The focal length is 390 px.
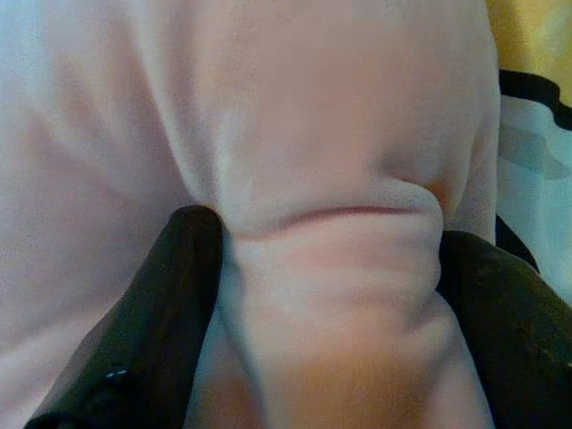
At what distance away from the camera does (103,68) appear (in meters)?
0.078

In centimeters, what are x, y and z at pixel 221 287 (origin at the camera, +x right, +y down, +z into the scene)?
(-1.5, 1.7, 8.8)

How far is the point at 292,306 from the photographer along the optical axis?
7.5 centimetres

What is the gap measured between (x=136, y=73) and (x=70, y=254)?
4.6 cm

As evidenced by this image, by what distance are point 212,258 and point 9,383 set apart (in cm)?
6.3

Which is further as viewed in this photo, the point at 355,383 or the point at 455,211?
the point at 455,211

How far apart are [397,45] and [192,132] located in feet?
0.140

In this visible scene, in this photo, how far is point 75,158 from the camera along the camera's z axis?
3.37 inches

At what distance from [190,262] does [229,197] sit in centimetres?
1.6

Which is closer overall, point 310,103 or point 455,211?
point 310,103

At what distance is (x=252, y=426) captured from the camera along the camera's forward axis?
0.238ft

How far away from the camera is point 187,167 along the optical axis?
0.085 metres

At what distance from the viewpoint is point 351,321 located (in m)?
0.070

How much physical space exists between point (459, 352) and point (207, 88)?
7.1 cm

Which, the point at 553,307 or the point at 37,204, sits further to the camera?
the point at 37,204

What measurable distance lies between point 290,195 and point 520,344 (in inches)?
1.89

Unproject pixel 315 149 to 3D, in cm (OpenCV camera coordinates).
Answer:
(0.5, -1.2, 7.2)

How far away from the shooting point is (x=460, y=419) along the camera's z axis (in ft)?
0.226

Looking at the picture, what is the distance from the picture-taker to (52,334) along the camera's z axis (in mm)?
96

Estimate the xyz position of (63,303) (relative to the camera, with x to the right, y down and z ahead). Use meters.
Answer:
(-0.054, 0.022, 0.095)

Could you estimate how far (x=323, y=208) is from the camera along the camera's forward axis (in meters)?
0.074
